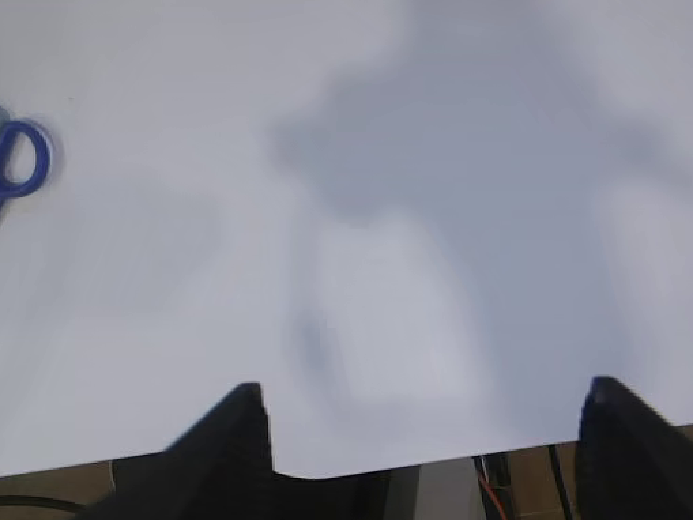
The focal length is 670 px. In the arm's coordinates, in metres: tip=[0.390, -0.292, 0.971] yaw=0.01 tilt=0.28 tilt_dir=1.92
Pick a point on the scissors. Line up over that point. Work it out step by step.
Scissors: pixel (4, 131)
Going straight down, the gripper lands at: (450, 251)
Offset right in the image ≈ -0.201 m
Offset up in the image ≈ 0.053 m
Image right, in the arm's axes = (cos(yaw), sin(yaw)) = (cos(0.01), sin(0.01)) = (1.000, 0.010)
Image up, in the arm's axes = (-sin(yaw), cos(yaw)) = (-0.010, 1.000)
Move = offset right × image right + offset up × image up = -0.201 × (1.000, 0.010) + 0.053 × (-0.010, 1.000) = (-0.202, 0.051) m
New position = tip + move = (0.390, -0.292) + (-0.202, 0.051) = (0.188, -0.241) m
Length of the move = √((-0.202)² + 0.051²) = 0.208 m
Lined up before moving (within 0.02 m)? 0.208 ≥ 0.02, so no
